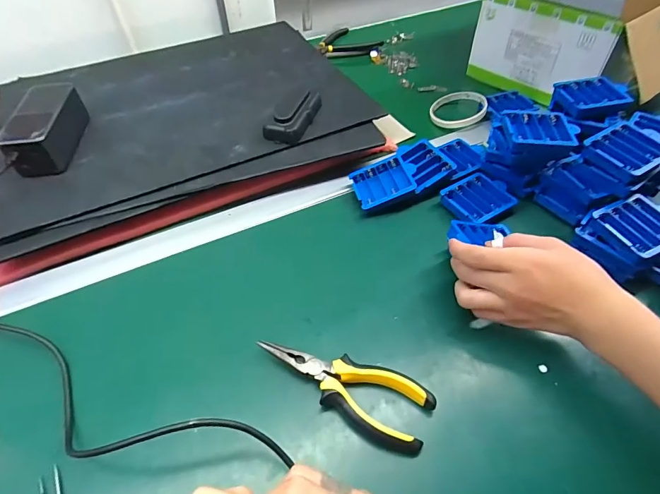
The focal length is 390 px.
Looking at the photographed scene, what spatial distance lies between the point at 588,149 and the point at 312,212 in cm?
30.9

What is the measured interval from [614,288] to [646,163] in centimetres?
17.3

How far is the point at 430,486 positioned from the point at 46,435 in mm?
310

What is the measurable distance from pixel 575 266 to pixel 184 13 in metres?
1.00

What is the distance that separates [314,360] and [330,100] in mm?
367

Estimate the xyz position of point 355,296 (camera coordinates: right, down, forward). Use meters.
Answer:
(0.027, 0.052, 0.414)

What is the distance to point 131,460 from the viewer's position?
31.0 cm

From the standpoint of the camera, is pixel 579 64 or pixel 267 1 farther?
pixel 267 1

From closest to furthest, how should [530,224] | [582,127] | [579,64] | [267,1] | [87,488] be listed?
[87,488]
[582,127]
[530,224]
[579,64]
[267,1]

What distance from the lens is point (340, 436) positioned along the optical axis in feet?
1.06

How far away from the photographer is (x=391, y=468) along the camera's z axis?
0.31 m

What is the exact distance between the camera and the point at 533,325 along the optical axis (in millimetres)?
345

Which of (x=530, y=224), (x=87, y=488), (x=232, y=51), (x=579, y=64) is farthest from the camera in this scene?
(x=232, y=51)

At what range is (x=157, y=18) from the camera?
0.92 metres

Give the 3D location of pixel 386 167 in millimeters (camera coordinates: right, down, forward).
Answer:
(71, -100, 495)

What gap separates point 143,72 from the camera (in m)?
0.62

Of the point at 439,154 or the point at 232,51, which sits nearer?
the point at 439,154

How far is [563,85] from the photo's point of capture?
493 millimetres

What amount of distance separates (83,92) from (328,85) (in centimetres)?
35.6

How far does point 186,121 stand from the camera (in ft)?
1.72

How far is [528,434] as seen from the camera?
0.32 m

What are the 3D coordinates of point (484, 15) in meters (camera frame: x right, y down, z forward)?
(0.236, -0.354, 0.603)
